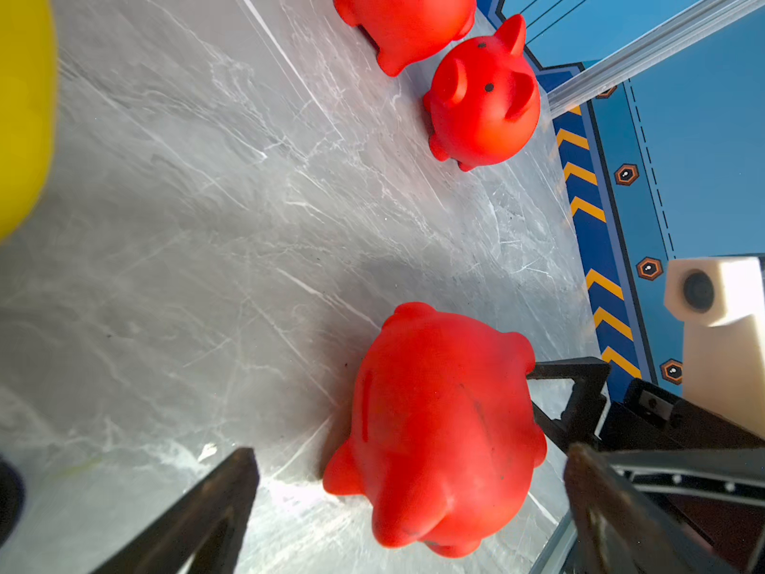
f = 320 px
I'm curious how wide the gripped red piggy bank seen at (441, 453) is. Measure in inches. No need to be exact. 4 inches
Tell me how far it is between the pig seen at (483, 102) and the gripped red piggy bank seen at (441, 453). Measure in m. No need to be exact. 0.26 metres
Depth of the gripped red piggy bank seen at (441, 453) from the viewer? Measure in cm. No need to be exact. 13 centimetres
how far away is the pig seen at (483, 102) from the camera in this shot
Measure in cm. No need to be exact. 28 centimetres
